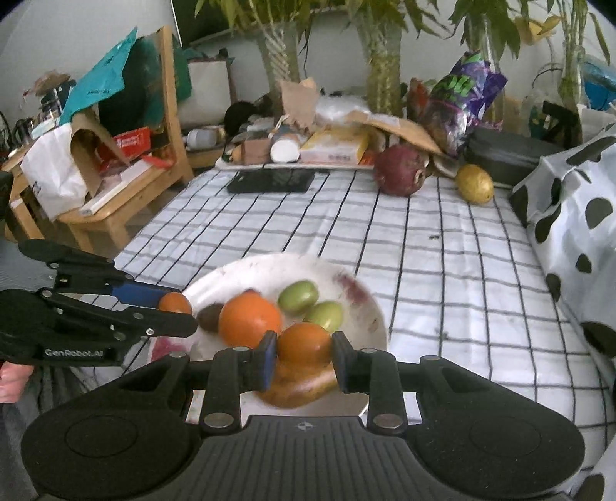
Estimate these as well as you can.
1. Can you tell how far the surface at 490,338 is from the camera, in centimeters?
~22 cm
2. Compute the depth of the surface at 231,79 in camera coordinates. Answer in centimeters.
~94 cm
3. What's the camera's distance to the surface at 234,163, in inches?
~22 in
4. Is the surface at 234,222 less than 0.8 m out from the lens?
Yep
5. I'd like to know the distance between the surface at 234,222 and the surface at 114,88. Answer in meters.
~0.70 m
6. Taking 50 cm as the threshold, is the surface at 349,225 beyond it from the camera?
Nope
